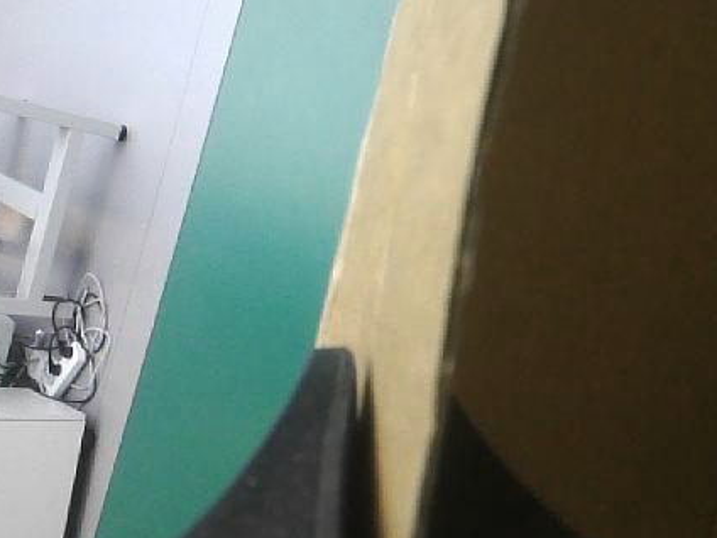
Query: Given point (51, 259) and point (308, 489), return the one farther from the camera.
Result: point (51, 259)
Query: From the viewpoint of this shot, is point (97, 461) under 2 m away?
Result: No
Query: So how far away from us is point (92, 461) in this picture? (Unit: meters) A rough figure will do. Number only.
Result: 2.6
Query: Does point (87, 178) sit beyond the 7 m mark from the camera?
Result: No
